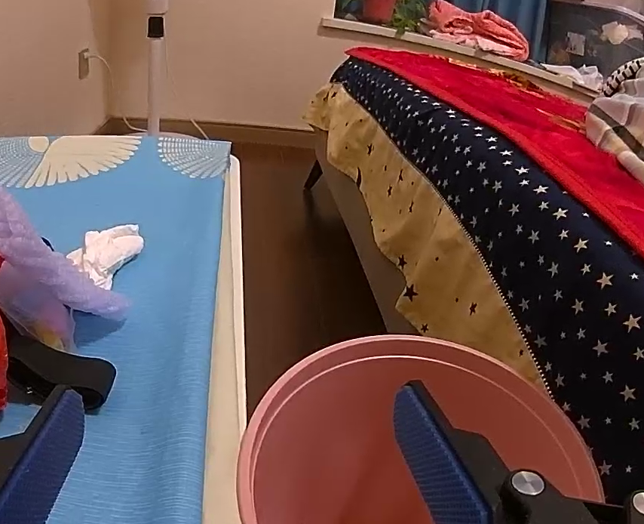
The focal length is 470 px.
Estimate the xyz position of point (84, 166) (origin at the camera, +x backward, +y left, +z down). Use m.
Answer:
(-0.522, 0.296, -0.124)

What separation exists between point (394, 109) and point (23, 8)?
77.8cm

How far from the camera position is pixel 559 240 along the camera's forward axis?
341 mm

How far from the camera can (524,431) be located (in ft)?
1.066

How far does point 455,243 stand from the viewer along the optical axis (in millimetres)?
483

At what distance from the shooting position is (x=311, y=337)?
2.886 ft

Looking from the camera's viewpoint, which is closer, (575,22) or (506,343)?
(506,343)

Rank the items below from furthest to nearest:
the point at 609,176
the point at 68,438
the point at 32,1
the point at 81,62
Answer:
the point at 81,62 > the point at 32,1 > the point at 609,176 > the point at 68,438

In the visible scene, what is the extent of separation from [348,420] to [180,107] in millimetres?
1439

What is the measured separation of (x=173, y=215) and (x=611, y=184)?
1.396 feet

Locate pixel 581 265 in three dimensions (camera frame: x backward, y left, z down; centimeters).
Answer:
(-31.4, -19.9, 0.1)

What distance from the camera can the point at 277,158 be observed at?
1603 millimetres

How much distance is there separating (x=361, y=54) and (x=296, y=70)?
591 millimetres

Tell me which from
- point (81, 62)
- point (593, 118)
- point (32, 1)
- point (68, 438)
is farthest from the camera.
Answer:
point (81, 62)

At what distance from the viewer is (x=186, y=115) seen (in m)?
1.542

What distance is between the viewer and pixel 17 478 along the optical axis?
0.063 m

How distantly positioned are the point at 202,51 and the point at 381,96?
0.941 m

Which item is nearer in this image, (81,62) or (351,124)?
(351,124)

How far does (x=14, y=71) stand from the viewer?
0.739 meters

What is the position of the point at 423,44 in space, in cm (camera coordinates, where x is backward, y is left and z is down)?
(-156.4, -40.2, -79.3)

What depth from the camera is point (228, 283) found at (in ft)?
1.189

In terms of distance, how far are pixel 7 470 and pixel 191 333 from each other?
0.232m

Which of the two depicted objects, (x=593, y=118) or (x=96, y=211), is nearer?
(x=96, y=211)
